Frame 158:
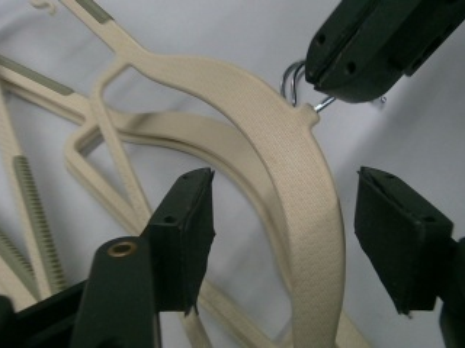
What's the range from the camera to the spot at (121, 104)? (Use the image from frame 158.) 18.7 centimeters
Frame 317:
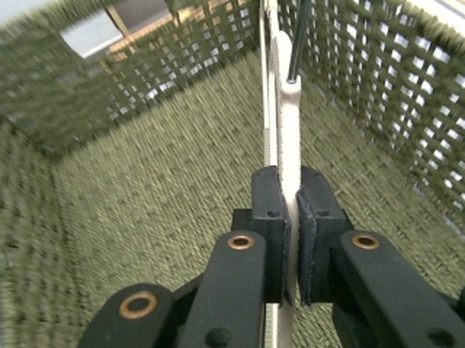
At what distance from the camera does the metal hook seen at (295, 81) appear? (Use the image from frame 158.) 18.2 centimeters
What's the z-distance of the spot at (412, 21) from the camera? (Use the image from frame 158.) 7.7 centimeters
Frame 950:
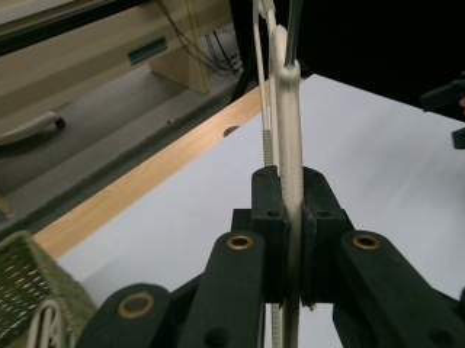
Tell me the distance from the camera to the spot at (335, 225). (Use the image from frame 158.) 8.9 centimeters
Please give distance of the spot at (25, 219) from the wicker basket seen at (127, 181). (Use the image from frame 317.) 7.9 centimeters
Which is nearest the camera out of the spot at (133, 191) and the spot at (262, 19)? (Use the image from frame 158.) the spot at (133, 191)
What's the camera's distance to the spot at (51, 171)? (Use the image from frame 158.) 17.3 centimeters
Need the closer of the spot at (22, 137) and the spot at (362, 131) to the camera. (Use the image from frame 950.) the spot at (362, 131)
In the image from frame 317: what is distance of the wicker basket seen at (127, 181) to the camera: 28.1 centimeters
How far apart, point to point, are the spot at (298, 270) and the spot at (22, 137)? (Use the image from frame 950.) 197.7 centimeters
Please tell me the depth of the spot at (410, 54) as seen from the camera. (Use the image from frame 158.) 8.4 centimeters
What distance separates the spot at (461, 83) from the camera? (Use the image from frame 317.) 14.0 centimeters
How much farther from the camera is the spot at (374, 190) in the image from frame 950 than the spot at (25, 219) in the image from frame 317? 23.6 centimeters
